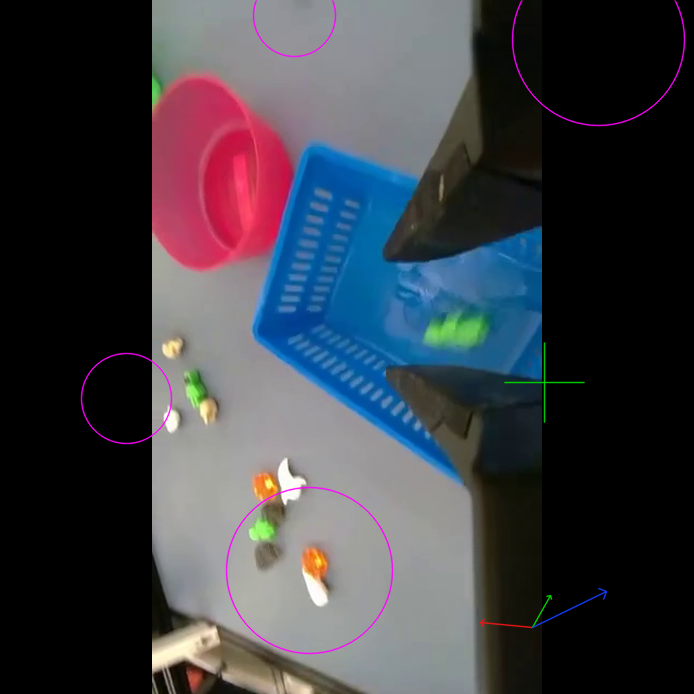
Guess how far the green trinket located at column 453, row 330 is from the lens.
0.197 meters from the camera.
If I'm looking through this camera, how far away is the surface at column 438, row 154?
About 0.070 meters from the camera.
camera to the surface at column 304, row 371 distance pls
Its depth is about 0.200 meters.
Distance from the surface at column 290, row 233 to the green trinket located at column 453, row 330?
0.105 meters or so.
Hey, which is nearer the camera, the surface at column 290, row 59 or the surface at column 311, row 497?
The surface at column 290, row 59 sits closer.
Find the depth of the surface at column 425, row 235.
Looks like 0.084 meters.
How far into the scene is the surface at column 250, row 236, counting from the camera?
0.225 meters.
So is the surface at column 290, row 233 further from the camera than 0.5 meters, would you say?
No.
